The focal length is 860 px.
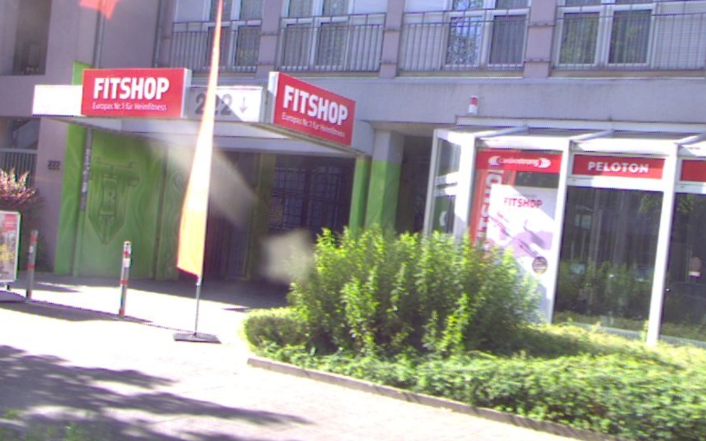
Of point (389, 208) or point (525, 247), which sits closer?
point (525, 247)

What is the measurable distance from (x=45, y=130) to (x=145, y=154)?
197 centimetres

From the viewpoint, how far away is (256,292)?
17.0 meters

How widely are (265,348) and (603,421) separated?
11.2 ft

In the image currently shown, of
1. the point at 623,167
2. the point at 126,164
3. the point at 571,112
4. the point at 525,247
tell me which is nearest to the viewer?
the point at 623,167

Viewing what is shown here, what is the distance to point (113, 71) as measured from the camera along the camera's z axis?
1656cm

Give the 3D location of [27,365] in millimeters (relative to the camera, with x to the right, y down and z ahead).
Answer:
(-2723, 1183, 7262)

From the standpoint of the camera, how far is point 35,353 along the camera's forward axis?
7.83 metres

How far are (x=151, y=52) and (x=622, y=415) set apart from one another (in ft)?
43.9

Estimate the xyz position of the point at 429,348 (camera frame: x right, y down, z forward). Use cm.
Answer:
(71, 113, 780)

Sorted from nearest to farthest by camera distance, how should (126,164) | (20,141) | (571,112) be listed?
1. (571,112)
2. (126,164)
3. (20,141)

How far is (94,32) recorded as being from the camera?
16.1 m

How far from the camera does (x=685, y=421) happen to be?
599 centimetres

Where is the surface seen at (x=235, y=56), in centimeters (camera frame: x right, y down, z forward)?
(-220, -297, 1658)

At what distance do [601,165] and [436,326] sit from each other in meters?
4.07

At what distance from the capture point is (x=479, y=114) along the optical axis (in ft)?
43.9

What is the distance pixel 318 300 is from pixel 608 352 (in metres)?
2.75

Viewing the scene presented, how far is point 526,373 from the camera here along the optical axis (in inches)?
267

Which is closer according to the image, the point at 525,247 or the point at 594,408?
the point at 594,408

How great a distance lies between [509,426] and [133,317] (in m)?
6.00

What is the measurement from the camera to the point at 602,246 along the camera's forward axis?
1910 cm

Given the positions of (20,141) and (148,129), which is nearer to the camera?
(148,129)

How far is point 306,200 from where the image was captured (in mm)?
21640
